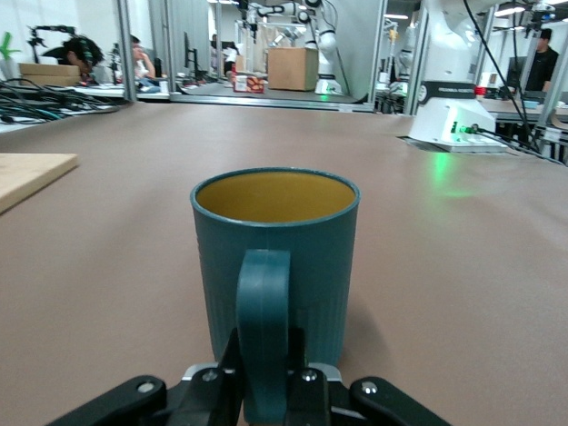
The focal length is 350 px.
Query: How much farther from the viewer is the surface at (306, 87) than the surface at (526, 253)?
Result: 242.3 cm.
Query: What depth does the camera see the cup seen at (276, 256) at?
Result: 13.2 cm.
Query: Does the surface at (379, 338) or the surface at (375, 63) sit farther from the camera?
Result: The surface at (375, 63).
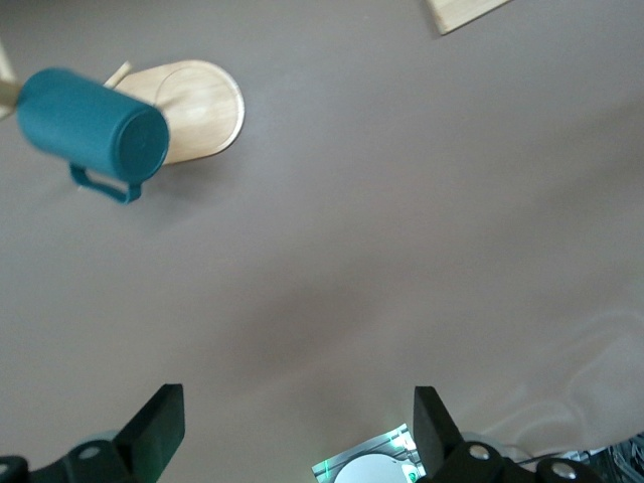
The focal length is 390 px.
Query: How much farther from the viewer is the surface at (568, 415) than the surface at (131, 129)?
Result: 45.1 cm.
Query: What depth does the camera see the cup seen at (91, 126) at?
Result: 32.2 cm.
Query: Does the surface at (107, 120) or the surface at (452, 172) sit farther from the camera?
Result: The surface at (452, 172).
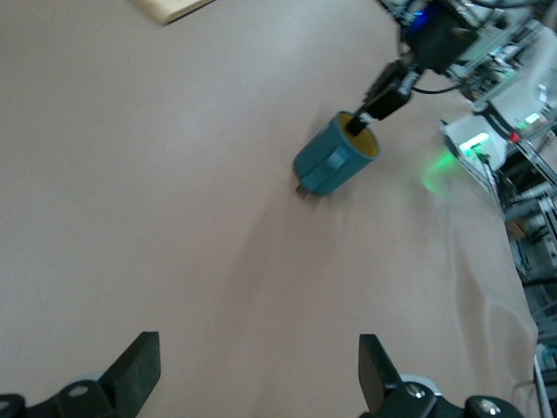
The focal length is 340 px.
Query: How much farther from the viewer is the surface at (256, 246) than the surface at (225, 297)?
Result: 5.3 cm.
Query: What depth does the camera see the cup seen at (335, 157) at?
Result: 42.6 cm.
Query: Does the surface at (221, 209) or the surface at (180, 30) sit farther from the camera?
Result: The surface at (180, 30).
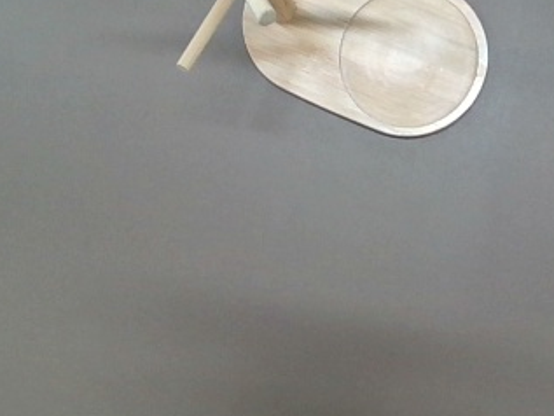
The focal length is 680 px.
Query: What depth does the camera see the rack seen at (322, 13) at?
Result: 59.1 cm.
